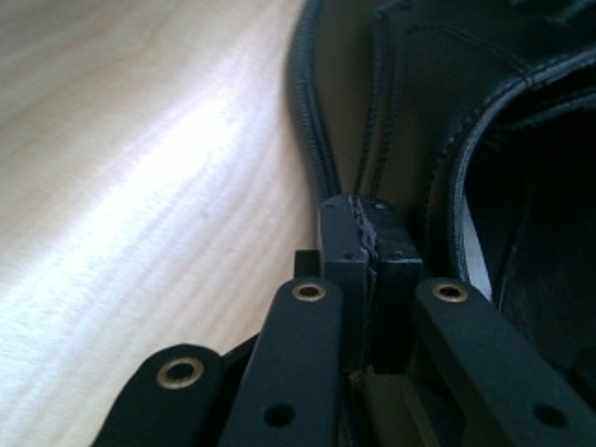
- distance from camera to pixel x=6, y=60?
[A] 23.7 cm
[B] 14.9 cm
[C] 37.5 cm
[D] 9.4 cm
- B
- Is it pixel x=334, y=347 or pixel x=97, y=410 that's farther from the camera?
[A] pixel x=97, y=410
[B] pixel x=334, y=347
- A
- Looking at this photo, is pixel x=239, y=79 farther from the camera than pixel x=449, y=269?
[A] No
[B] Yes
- B
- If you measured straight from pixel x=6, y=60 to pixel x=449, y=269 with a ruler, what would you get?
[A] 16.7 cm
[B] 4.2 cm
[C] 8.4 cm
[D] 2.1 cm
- A
